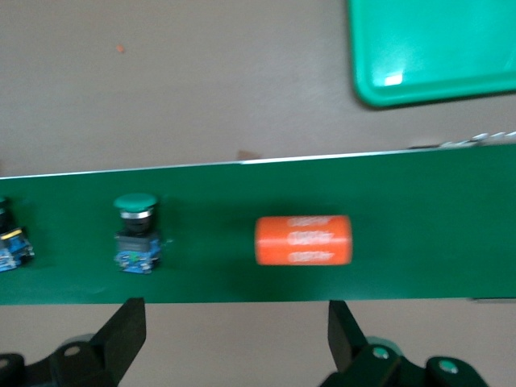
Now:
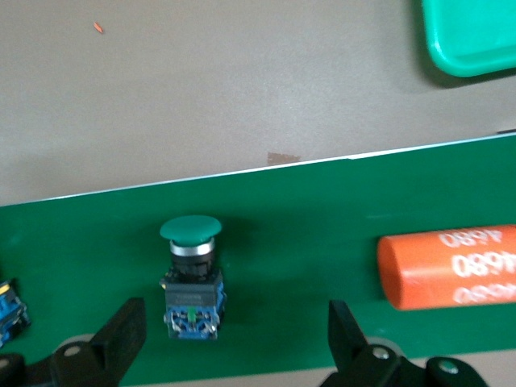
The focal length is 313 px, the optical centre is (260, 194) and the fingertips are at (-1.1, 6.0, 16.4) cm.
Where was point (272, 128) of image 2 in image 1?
[242, 132]
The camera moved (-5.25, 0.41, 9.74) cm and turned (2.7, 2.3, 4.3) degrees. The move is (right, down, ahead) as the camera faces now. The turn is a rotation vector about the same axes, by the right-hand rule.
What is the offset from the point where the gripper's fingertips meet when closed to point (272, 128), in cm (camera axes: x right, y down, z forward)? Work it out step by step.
In image 1: (242, 132)
Lens distortion: small
Without the rotation = (242, 132) rotated by (-2.7, -2.3, -4.3) degrees = (226, 149)
Parallax in x = 226 - 272 = -46 px
Pixels from centre = 226 - 260 = -34 px
Depth = (focal length * move right - pixels from centre * move ahead) / parallax = (313 * (-5.25) - (-34) * 9.74) / (-46) = (-1643.25 - (-331.16)) / (-46) = -1312.09 / (-46) = 28.5 cm
Right of the camera = (x - centre x) * depth / focal length = (272 - 260) * 28.5 / 313 = 1.1 cm
Down from the camera = (y - centre y) * depth / focal length = (128 - 194) * 28.5 / 313 = -6.0 cm
Offset = (right, down, depth) - fingertips = (1.1, -6.0, 28.5) - (-1.1, 6.0, 16.4) = (2.2, -12.0, 12.1) cm
Is that point where the fingertips would close? no
